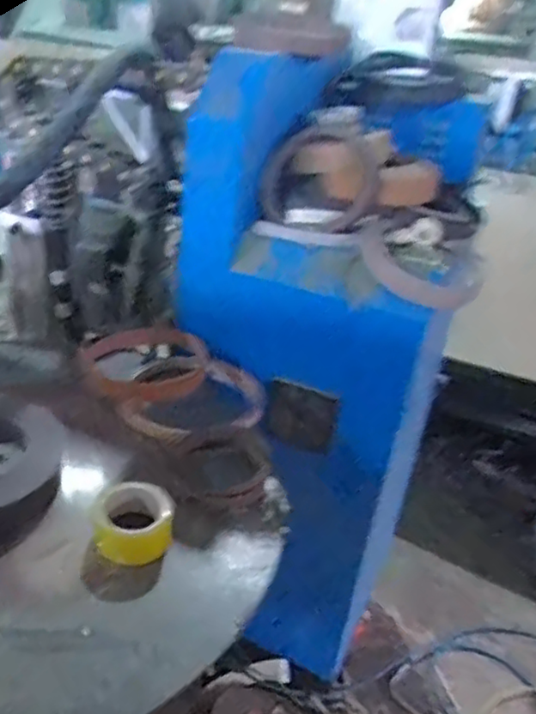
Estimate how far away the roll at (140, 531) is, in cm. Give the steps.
Opposite edges: (133, 481), (133, 566)
Actual size ≈ 11.0 cm
Size in pixels = 566 - 481 = 85 px
Focal length ≈ 640 px
Distance from the camera = focal length * actual size / size in pixels = 640 * 11.0 / 85 = 82.8 cm
